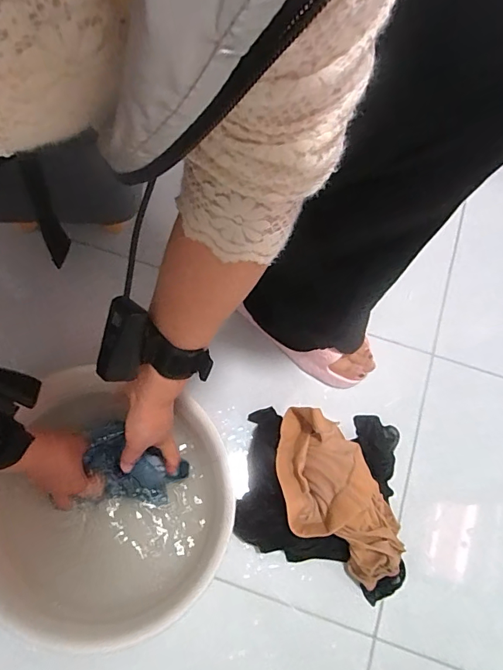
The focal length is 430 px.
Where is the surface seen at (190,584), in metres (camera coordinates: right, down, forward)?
(-0.065, 0.267, 0.429)

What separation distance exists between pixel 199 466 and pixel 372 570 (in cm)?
23.8

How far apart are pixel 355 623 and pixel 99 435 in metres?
0.404

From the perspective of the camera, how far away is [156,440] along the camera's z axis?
43.3cm

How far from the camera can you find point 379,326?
0.697 meters

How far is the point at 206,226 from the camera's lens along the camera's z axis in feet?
0.972

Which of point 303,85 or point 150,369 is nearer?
point 303,85

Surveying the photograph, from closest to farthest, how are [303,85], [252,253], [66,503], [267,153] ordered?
[303,85]
[267,153]
[252,253]
[66,503]

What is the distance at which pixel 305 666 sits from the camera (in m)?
0.510

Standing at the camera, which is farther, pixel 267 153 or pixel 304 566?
pixel 304 566

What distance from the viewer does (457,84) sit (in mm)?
307

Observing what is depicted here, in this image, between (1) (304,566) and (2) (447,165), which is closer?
(2) (447,165)

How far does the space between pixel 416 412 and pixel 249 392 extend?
0.802 feet

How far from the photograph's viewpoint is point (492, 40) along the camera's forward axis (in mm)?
282

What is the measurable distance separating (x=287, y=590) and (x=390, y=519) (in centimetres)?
16.2

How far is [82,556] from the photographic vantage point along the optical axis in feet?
1.573

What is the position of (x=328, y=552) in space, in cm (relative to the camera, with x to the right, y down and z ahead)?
(10.0, 28.7, 55.2)

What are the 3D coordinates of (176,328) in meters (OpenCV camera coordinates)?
(-0.063, -0.004, 0.350)

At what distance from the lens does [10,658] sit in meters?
0.466

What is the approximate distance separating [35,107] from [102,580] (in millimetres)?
483

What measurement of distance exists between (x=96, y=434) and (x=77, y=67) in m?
0.419

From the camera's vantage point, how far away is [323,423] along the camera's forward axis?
1.765 ft

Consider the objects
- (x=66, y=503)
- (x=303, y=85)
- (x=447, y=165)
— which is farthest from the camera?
(x=66, y=503)
